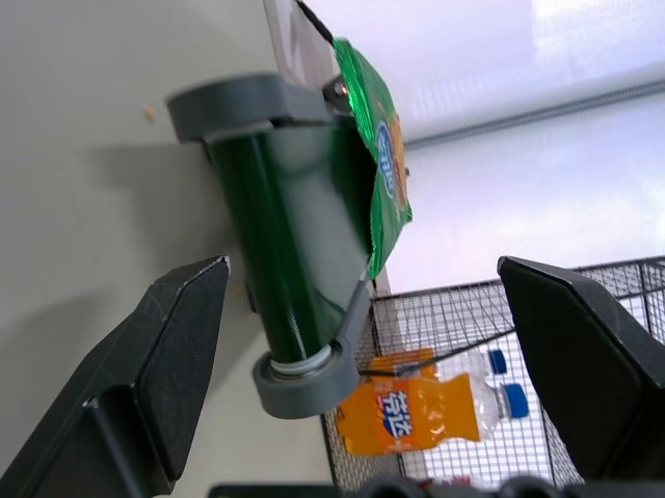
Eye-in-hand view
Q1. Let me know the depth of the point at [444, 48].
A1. 30.0 inches

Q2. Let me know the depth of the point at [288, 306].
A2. 5.3 inches

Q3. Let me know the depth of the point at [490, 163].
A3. 32.3 inches

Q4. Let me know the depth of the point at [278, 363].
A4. 5.6 inches

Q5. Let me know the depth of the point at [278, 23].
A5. 16.0 inches

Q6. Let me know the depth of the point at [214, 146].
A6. 4.9 inches

